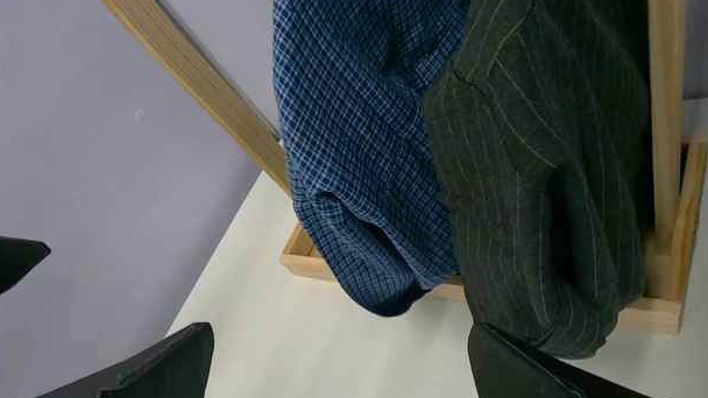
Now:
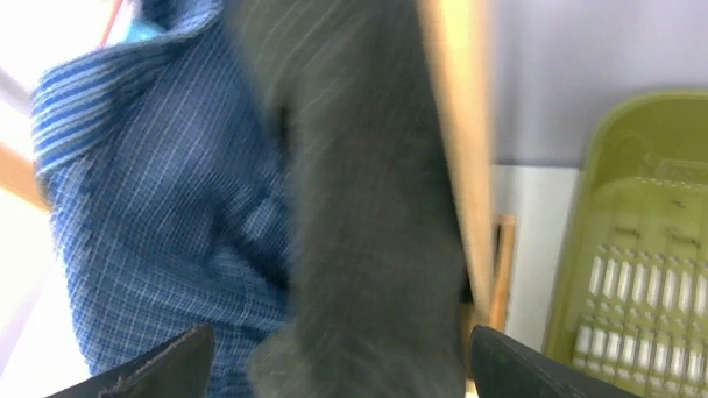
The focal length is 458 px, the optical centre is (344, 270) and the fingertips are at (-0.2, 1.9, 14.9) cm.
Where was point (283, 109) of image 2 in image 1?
out of view
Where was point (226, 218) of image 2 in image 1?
[403, 53]
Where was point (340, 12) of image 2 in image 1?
out of view
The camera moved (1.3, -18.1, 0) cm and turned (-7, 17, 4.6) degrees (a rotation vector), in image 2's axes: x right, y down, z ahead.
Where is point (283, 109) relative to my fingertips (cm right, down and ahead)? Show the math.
Same point in image 1: out of view, so can't triangulate
Depth: about 18.6 cm
Right of the camera = (x - centre x) * depth / focal length = (283 - 344) * 18.6 / 458 = -2.5 cm
Down from the camera = (y - centre y) * depth / focal length = (109 - 270) * 18.6 / 458 = -6.5 cm
From the fingertips = (right, down, depth) - fingertips = (-2.5, -6.5, 18.6) - (-0.2, 1.9, 14.9) = (-2.3, -8.4, 3.7) cm
Would closing now pinch that exact spot? no
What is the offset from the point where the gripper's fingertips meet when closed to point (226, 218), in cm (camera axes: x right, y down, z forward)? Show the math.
Same point in image 1: (403, 53)
Lens distortion: small
Corrected for the turn = (403, 53) rotated by (7, -17, -4.6) degrees = (244, -22)
Shift in y = -22 - 218 = -240 px
Pixels from centre = -22 - 270 = -292 px
Depth = (focal length * move down - pixels from centre * move ahead) / shift = (458 * (-18.1) - (-292) * 0) / (-240) = (-8289.8 - 0) / (-240) = -8289.8 / (-240) = 34.5 cm
Right of the camera = (x - centre x) * depth / focal length = (226 - 344) * 34.5 / 458 = -8.9 cm
Down from the camera = (y - centre y) * depth / focal length = (218 - 270) * 34.5 / 458 = -3.9 cm
From the fingertips = (right, down, depth) - fingertips = (-8.9, -3.9, 34.5) - (-0.2, 1.9, 14.9) = (-8.7, -5.8, 19.6) cm
Would closing now pinch that exact spot? no
